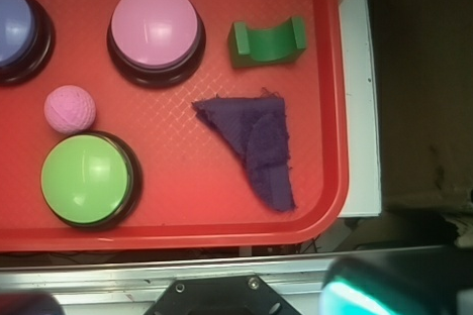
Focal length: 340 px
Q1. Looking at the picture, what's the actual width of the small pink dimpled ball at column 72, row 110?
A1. 40 millimeters

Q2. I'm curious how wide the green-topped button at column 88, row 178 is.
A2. 77 millimeters

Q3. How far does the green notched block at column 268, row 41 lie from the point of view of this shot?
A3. 281 millimeters

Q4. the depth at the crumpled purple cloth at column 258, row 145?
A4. 275 millimeters

